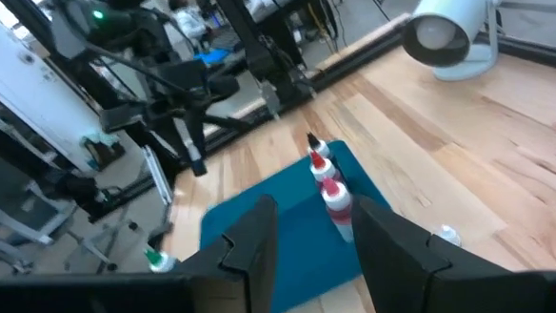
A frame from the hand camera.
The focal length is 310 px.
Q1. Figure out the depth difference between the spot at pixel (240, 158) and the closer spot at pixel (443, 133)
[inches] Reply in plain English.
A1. About 10.2 inches.

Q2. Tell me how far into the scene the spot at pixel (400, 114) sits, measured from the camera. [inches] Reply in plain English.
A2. 21.4 inches.

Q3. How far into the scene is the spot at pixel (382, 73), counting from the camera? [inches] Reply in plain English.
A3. Estimated at 26.8 inches.

